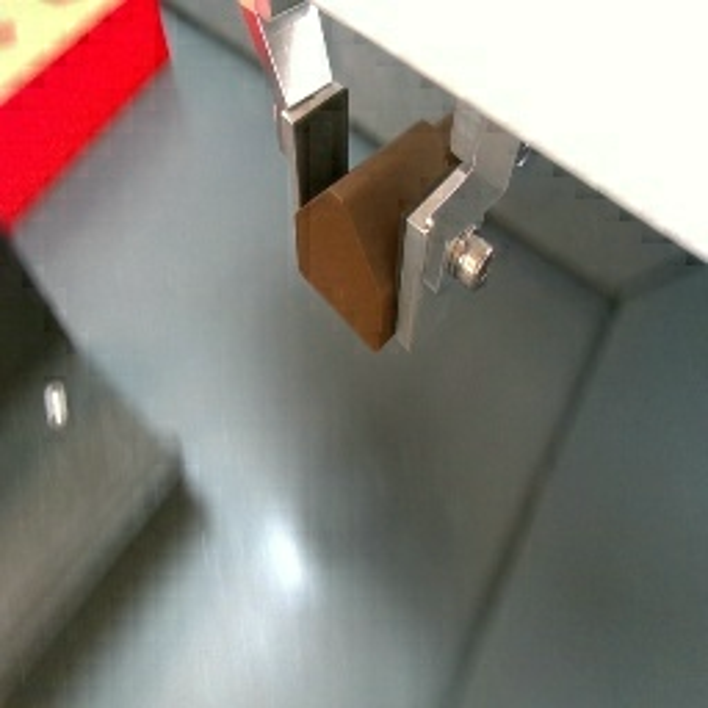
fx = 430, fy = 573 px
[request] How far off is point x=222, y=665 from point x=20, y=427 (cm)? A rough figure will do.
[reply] 13cm
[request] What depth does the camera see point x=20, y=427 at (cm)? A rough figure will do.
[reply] 20cm
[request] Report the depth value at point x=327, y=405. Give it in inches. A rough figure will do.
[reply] 9in
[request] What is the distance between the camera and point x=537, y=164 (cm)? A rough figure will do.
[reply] 25cm
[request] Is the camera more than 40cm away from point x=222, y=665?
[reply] no
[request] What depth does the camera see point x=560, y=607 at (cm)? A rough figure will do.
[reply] 15cm
